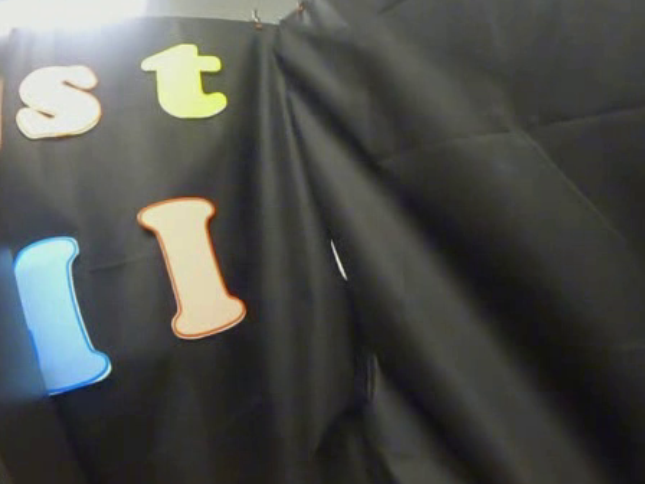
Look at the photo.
Prompt: In this picture, how far from the camera is pixel x=448, y=59? (in mm) Roughly is fine.
Response: About 761 mm

Prompt: Find the distance between pixel x=488, y=9 and the camera. (in mm) Roughly is fine.
Response: About 682 mm

Prompt: Say how far pixel x=634, y=205 is from pixel x=448, y=59. (in mm) Roughly is fine.
Response: About 444 mm

